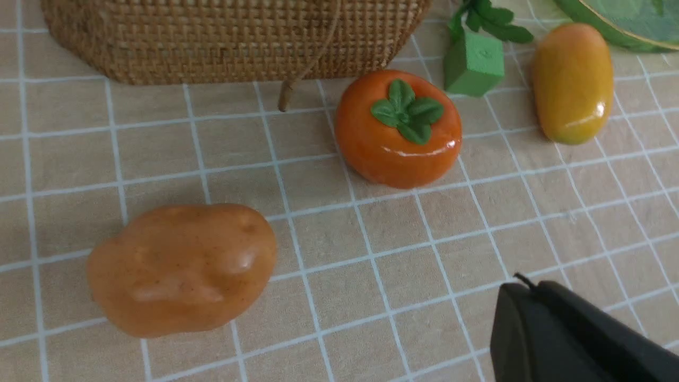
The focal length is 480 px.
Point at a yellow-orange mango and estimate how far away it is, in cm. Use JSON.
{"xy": [571, 60], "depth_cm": 39.9}
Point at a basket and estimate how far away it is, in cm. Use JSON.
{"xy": [151, 41], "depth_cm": 28.2}
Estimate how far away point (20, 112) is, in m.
0.30
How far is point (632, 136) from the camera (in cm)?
47.1
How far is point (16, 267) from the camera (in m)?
0.27
